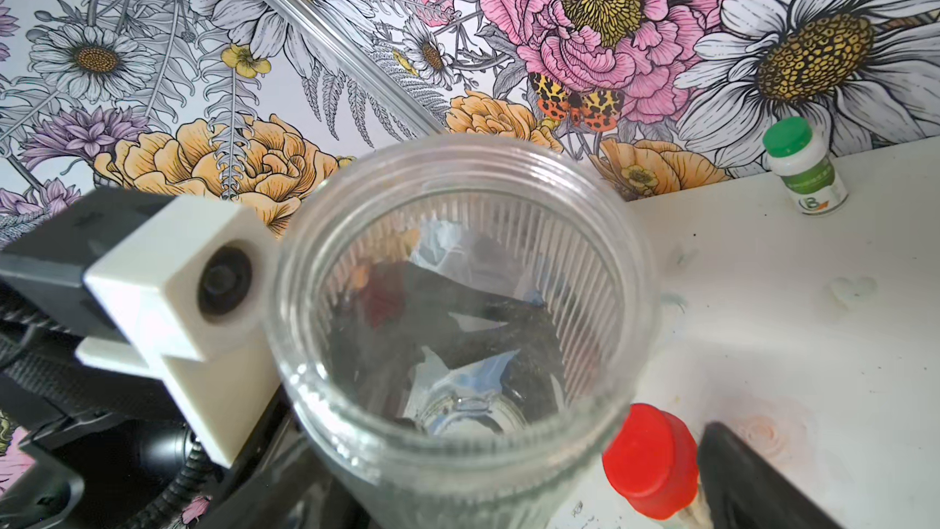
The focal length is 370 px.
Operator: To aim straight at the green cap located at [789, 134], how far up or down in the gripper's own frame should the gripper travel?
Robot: up 0.003 metres
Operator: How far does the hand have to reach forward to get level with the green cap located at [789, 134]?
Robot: 0.312 metres
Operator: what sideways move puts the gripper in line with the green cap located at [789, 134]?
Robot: right 0.274 metres
